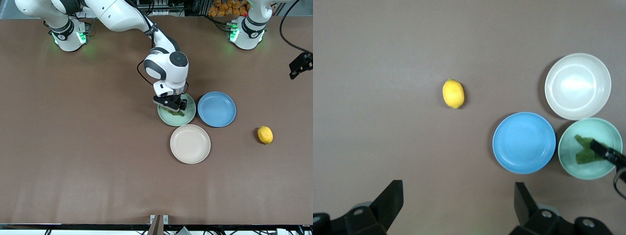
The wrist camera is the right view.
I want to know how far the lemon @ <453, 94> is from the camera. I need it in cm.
54.6
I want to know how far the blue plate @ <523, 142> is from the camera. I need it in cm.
61.1
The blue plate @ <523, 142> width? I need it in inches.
7.8
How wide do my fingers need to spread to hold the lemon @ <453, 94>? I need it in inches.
2.5
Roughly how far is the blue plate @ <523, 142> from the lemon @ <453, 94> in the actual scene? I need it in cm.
27.3
